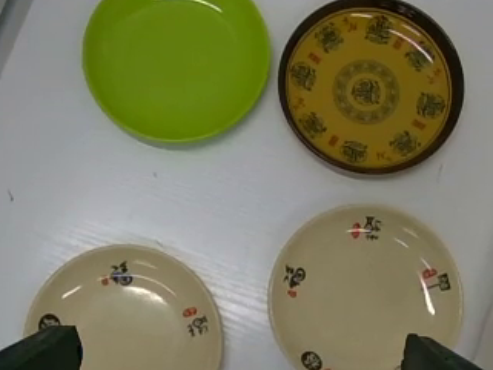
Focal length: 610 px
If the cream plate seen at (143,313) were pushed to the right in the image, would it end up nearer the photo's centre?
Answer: yes
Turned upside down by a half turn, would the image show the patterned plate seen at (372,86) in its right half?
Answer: no
